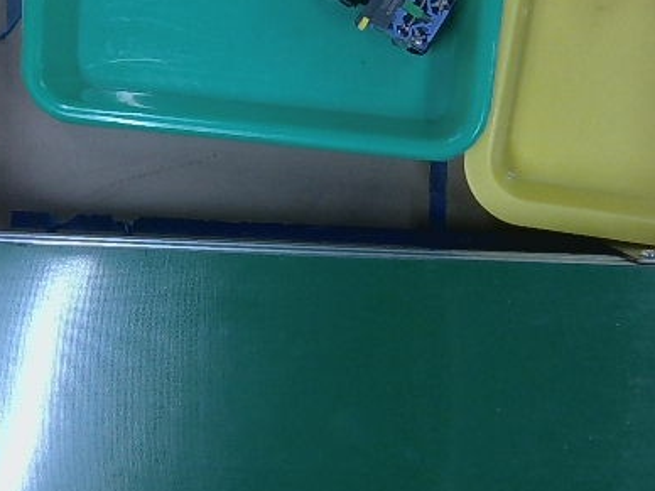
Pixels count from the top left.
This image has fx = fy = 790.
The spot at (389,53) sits 432 millimetres from the camera.
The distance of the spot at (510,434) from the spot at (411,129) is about 170 millimetres.
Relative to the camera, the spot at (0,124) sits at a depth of 456 millimetres.
